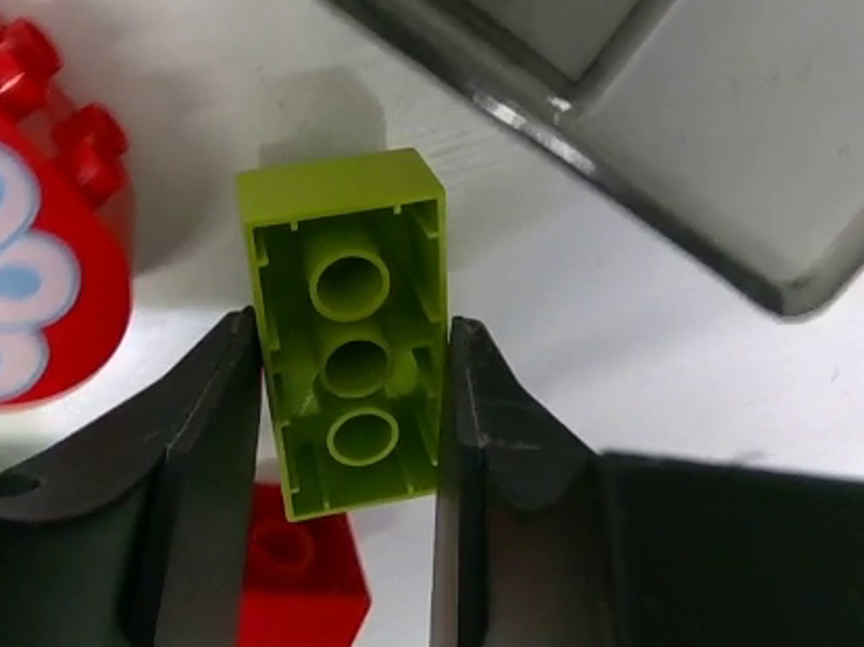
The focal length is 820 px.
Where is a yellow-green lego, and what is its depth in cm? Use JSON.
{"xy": [344, 231], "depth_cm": 13.3}
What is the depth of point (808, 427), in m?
0.213
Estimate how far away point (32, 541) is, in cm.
4.7
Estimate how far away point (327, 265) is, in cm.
12.8
